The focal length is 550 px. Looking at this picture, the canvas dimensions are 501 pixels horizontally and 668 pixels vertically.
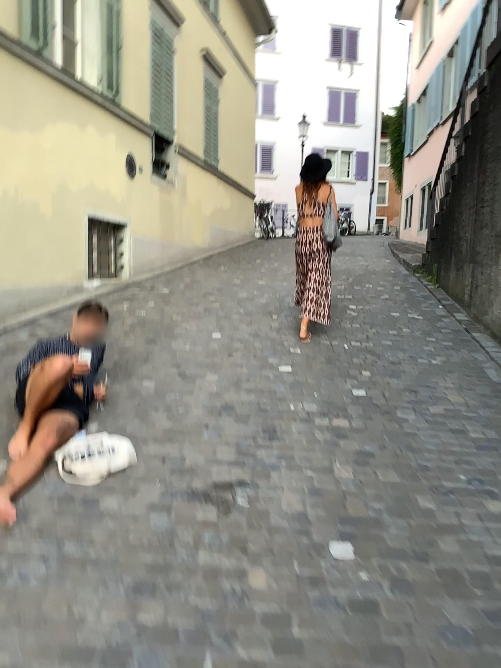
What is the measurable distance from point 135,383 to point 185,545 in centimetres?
192

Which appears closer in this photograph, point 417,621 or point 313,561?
point 417,621

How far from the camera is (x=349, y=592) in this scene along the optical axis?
6.29 feet

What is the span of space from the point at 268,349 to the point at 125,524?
258 cm

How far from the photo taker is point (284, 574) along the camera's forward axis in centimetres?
200

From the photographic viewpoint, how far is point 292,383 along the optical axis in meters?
3.99

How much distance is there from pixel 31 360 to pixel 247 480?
136 cm

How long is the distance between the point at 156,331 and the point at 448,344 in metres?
2.61

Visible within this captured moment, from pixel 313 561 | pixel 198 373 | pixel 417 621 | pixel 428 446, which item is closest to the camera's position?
pixel 417 621

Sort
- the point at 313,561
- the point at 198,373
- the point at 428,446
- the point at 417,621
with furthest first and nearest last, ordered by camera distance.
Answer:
the point at 198,373
the point at 428,446
the point at 313,561
the point at 417,621

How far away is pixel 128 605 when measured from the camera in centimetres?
181

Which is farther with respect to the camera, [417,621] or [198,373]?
[198,373]

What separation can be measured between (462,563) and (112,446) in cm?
166

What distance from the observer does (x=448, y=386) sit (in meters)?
4.03

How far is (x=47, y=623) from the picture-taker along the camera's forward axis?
1744mm

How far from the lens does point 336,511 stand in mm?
2400

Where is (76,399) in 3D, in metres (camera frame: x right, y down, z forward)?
(-0.88, 0.37, 2.82)

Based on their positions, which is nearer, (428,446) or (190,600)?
(190,600)

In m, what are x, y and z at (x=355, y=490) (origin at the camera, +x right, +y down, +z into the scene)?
(0.49, 0.76, 2.58)

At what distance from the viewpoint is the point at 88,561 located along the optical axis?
2020mm

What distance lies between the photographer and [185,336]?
15.6 ft

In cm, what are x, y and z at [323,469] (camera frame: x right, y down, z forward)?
(37, 71, 275)

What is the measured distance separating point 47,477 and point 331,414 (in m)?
1.70
